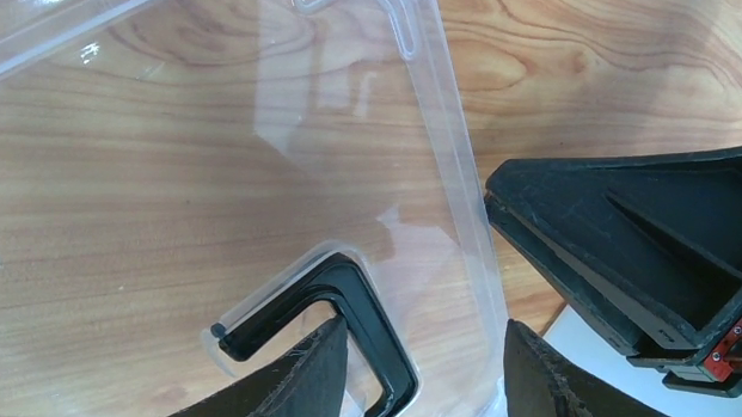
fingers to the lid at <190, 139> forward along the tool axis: 1.7 centimetres
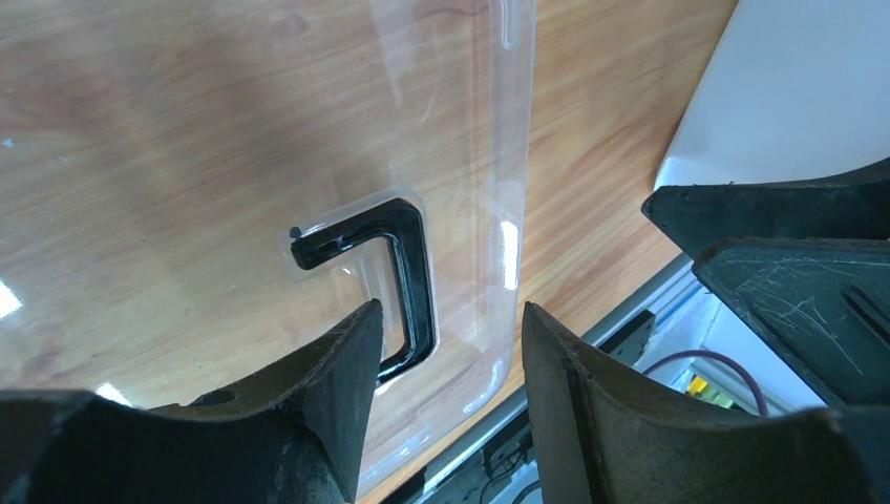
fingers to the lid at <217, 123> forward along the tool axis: 1.7 centimetres
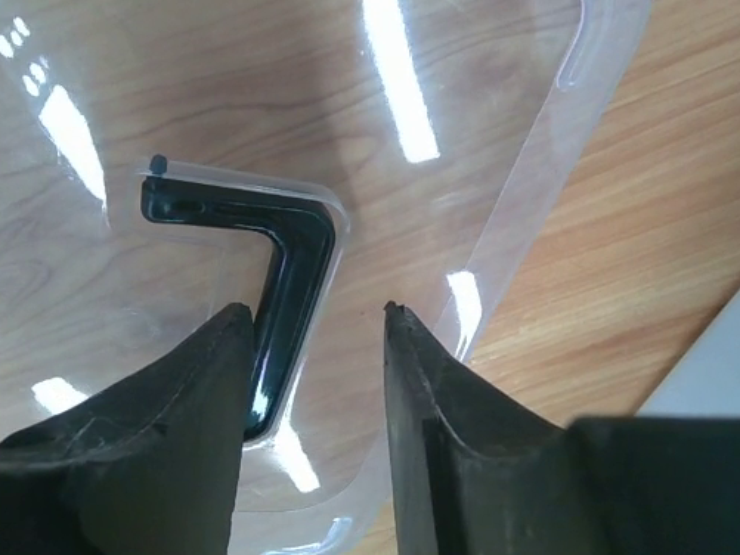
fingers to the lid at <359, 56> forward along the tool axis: 3.4 centimetres
